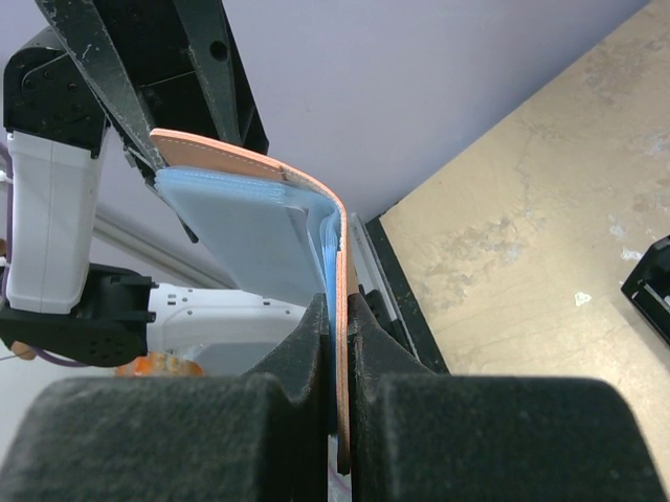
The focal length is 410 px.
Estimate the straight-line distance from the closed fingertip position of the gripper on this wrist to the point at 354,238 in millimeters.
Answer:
636

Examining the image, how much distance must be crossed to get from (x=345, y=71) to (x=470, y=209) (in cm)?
28.1

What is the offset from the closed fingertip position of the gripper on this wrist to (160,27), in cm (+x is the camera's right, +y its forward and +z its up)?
(-8.2, 3.6, 12.1)

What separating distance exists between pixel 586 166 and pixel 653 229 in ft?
0.417

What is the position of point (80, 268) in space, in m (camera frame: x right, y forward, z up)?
(-0.237, 0.368, -0.011)

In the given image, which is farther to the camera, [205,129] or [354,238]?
[354,238]

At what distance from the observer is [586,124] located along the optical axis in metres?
0.565

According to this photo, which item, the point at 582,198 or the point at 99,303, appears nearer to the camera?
the point at 99,303

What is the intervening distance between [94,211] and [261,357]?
49.7 cm

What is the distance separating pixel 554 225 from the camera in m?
0.528

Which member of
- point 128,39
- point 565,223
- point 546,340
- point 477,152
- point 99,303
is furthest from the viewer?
point 477,152

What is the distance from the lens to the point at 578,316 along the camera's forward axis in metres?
0.456

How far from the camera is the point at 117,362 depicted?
0.429 metres

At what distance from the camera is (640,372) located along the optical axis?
394 millimetres

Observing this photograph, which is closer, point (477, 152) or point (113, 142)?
point (113, 142)

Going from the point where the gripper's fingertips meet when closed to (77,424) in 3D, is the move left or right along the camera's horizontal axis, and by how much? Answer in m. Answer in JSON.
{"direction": "left", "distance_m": 0.020}

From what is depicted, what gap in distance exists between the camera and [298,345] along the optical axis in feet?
0.309

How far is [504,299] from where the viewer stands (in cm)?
52.6

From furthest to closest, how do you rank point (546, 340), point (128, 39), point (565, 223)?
point (565, 223) → point (546, 340) → point (128, 39)

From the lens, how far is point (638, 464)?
0.099 ft

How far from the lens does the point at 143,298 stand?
1.444ft

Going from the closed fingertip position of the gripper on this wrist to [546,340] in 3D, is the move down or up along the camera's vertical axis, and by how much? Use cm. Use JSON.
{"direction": "down", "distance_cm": 8.0}

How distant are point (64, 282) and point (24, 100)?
16.6cm

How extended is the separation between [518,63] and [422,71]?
157 millimetres

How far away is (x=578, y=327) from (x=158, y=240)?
671 mm

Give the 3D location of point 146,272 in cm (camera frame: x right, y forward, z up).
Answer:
(-36.2, 75.5, -2.9)

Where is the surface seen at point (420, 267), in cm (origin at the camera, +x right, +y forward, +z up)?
(12.2, 64.4, -1.7)
